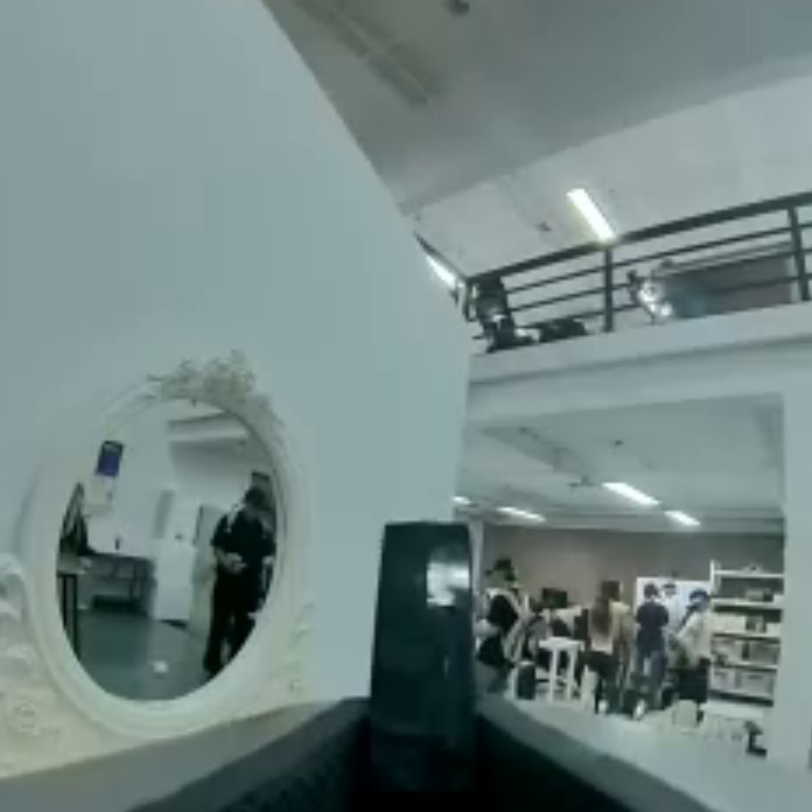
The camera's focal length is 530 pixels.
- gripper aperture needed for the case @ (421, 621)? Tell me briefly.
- 2.0cm
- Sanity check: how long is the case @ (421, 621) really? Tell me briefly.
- close to 5.6cm
